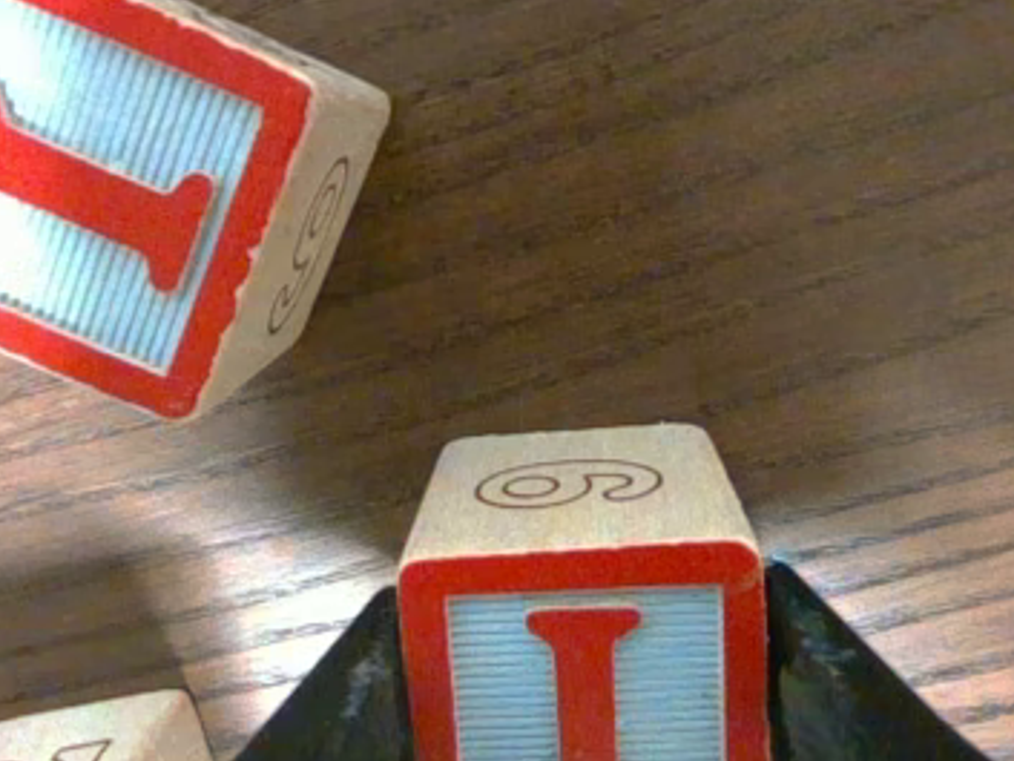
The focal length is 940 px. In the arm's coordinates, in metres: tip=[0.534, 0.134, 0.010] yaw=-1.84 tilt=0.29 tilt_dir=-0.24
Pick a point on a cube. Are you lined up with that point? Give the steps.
Cube: pixel (124, 159)
Going straight down, the gripper lands at: (558, 657)
Error right in the picture ≈ -0.032 m
Error up in the picture ≈ 0.049 m
Picture right, in the arm's axes = (cos(yaw), sin(yaw)) = (cos(-1.84), sin(-1.84)) = (-0.266, -0.964)
Picture up, in the arm's axes = (-sin(yaw), cos(yaw)) = (0.964, -0.266)
Move = error right * picture right + error up * picture up = -0.032 * (-0.266, -0.964) + 0.049 * (0.964, -0.266) = (0.056, 0.018) m
New position = tip + move = (0.534, 0.134) + (0.056, 0.018) = (0.590, 0.152) m
Distance to move = sqrt(0.056^2 + 0.018^2) = 0.059 m
Lined up (within 0.02 m)? 0.059 >= 0.02, so no
